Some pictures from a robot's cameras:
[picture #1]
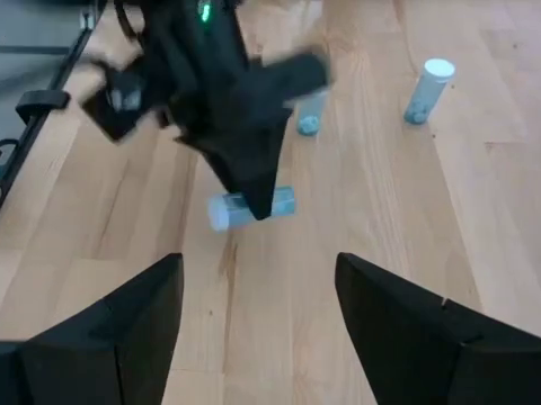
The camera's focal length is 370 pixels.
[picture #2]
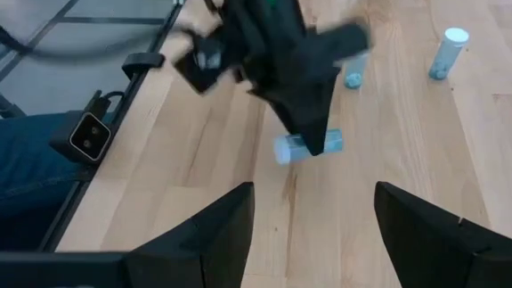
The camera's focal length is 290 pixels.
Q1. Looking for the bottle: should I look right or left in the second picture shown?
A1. right

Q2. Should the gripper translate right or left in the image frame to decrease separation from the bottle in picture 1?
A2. right

